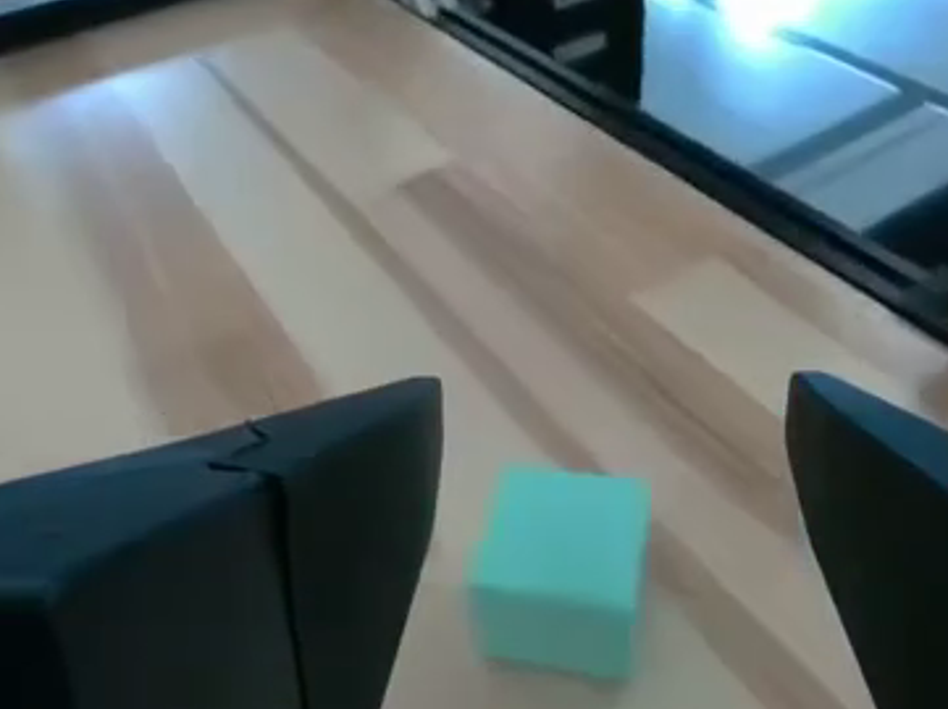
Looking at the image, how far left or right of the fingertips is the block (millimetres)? Left by 6 mm
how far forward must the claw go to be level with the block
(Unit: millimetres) 26 mm
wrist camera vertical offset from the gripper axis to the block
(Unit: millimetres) Down by 43 mm
